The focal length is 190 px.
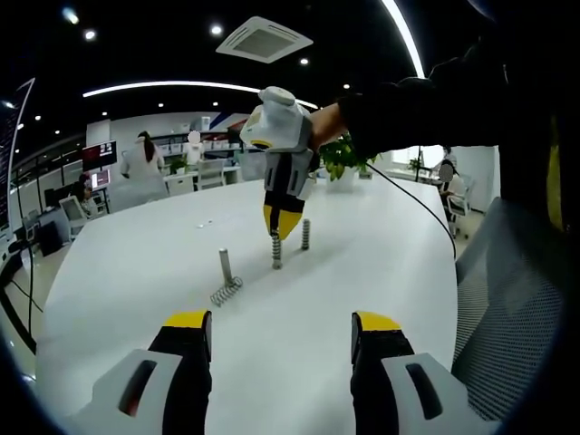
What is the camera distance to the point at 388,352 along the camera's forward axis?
0.202 feet

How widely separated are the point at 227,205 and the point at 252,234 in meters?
0.311

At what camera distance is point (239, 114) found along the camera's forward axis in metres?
5.622

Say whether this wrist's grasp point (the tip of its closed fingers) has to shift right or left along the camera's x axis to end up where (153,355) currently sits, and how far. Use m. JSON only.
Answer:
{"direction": "left", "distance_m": 0.052}

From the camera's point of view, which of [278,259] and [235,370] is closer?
[235,370]

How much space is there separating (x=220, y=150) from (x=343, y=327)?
554.3 centimetres

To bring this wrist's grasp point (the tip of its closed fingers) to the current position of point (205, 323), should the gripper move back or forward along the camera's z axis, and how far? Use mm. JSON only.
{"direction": "back", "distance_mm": 37}

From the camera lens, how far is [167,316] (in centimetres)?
18.7

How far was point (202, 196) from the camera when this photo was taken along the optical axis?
896 mm

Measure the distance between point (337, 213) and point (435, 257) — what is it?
33.2 centimetres

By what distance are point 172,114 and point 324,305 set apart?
6121 millimetres

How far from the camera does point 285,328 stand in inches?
7.38

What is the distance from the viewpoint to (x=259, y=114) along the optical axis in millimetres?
196

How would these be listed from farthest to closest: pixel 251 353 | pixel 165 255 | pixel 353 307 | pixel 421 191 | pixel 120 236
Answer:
pixel 421 191 > pixel 120 236 > pixel 165 255 > pixel 353 307 > pixel 251 353

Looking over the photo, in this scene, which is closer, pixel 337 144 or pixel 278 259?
pixel 278 259

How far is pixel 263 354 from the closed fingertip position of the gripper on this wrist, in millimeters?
81

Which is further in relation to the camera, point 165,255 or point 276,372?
point 165,255

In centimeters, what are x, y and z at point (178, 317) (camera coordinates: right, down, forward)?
(-5.3, 4.6, 7.7)

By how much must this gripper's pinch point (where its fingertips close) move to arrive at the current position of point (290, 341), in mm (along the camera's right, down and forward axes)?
(2, 60, 55)

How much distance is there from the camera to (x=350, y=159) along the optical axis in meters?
0.821

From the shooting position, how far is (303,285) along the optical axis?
0.261 metres

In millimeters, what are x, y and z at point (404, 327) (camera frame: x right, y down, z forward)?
(138, 118, 167)

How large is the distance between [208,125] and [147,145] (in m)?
3.742

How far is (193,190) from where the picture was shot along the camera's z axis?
264.3 centimetres

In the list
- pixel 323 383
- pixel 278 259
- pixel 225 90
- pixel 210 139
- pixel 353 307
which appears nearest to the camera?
pixel 323 383

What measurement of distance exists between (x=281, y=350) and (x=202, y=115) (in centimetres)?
634.3

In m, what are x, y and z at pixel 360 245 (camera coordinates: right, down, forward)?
(0.154, 0.040, 0.371)
